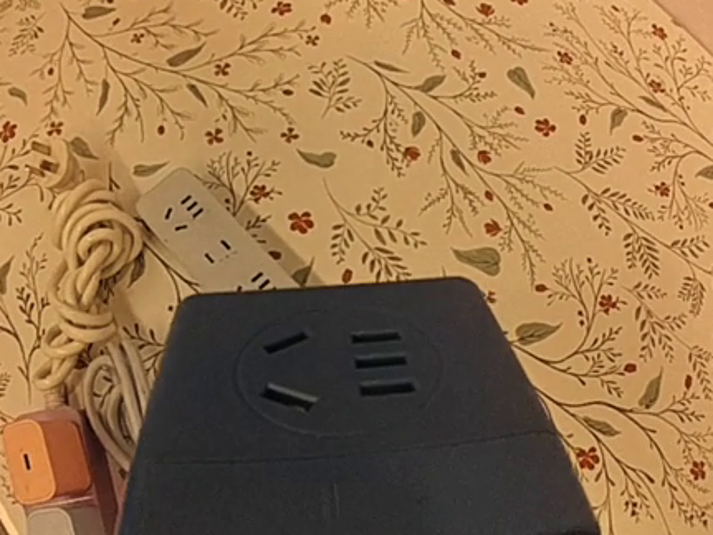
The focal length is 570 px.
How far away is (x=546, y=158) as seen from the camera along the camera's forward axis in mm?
399

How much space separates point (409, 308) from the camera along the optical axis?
0.096 m

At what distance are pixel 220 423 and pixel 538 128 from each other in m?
0.391

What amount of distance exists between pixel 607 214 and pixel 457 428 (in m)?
0.364

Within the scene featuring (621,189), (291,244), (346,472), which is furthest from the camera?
(621,189)

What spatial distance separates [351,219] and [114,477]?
22.6 centimetres

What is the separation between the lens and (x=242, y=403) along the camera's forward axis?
0.076 m

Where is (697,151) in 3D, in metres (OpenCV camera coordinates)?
(0.290, -0.095, 0.413)

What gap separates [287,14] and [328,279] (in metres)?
0.232

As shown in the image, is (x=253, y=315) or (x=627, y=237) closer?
(x=253, y=315)

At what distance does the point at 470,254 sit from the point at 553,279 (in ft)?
0.198

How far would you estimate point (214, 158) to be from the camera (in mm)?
385

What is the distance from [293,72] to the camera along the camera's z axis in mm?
414

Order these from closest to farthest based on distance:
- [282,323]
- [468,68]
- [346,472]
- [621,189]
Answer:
[346,472], [282,323], [621,189], [468,68]

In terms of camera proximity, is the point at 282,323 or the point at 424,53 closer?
the point at 282,323

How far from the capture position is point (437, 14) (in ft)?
1.452

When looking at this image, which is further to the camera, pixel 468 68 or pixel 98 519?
pixel 468 68

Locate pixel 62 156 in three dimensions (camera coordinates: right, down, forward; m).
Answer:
(-0.192, -0.071, 0.329)

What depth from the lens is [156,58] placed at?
41.3 centimetres

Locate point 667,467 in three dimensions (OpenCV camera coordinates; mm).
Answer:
(210, 137, 327)

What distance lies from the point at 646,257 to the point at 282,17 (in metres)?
0.343

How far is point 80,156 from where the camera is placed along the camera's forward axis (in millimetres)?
380

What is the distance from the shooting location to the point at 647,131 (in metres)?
0.415
